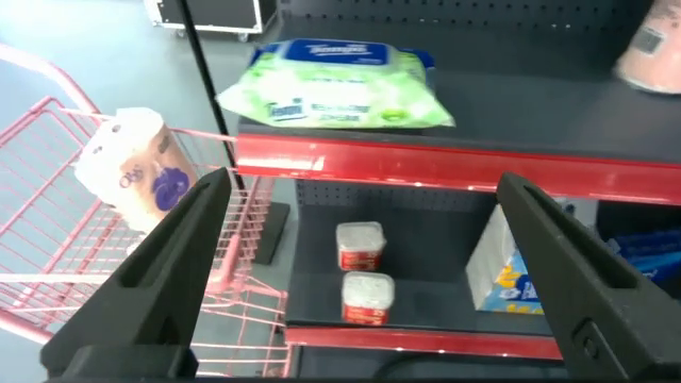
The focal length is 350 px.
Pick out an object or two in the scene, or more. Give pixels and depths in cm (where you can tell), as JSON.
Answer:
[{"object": "toilet roll pack", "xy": [136, 170], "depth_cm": 58.5}, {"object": "pink cart", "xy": [245, 229]}]

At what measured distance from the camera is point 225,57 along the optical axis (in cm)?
246.8

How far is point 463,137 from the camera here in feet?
1.096

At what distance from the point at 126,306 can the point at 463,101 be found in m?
0.379

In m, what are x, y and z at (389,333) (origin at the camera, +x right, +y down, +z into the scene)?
(0.093, 0.249, 0.638)

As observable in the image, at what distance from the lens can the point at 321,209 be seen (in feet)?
2.742

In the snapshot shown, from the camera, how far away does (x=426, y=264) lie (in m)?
0.733

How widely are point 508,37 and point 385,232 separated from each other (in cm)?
44.1

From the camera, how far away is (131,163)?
0.575m

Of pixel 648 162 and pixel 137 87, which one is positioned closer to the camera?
pixel 648 162

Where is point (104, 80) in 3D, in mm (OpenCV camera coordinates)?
(-1523, -757, 2279)

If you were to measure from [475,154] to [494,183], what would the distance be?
0.034 metres

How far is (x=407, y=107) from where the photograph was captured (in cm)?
29.7

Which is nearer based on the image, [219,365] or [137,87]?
[219,365]

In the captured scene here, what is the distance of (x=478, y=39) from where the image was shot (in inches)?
19.83

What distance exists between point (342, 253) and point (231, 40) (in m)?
2.441

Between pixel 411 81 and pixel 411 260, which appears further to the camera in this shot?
pixel 411 260

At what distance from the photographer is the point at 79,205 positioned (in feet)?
5.144
